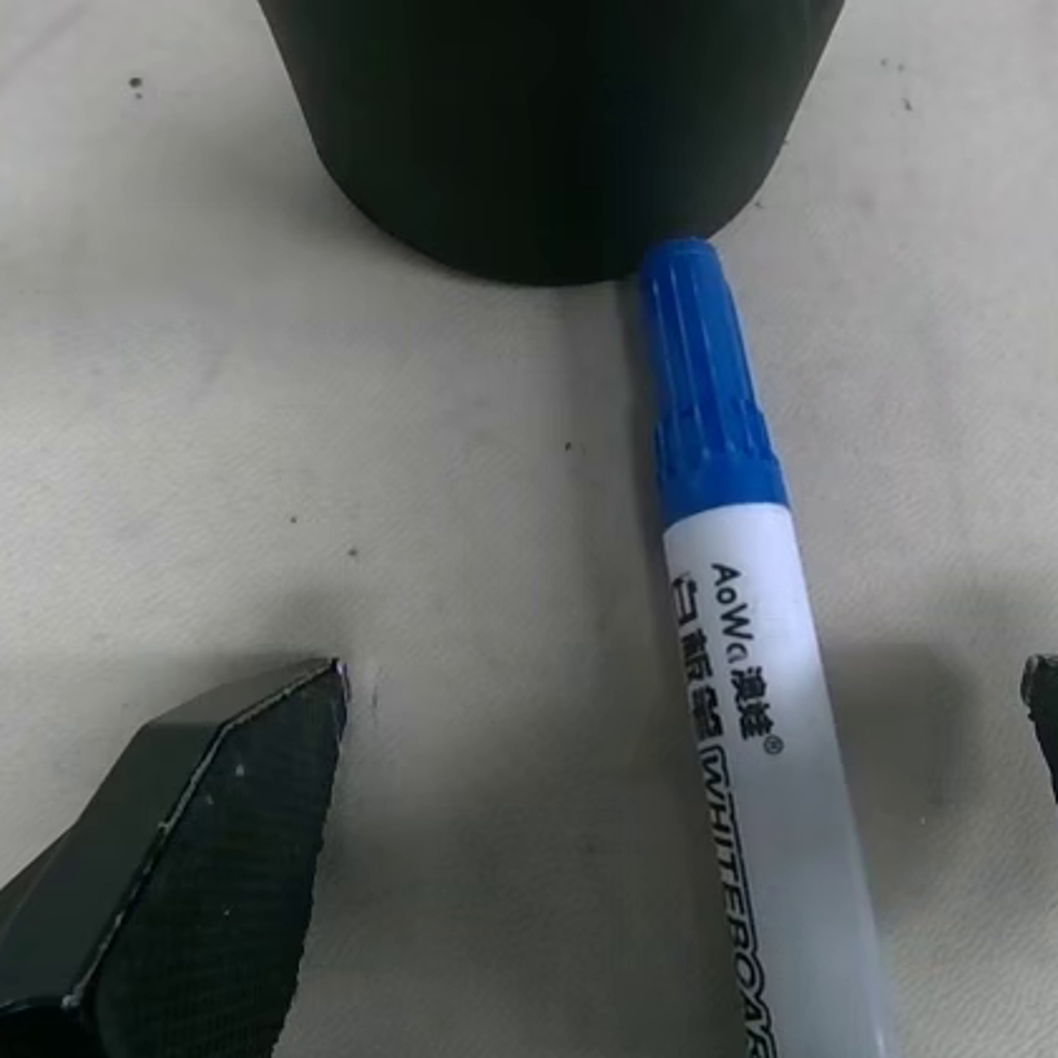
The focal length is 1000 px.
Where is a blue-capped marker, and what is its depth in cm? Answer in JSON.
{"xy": [818, 1016], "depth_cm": 8.7}
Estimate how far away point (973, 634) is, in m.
0.11
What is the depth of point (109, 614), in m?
0.11
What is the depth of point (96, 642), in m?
0.11
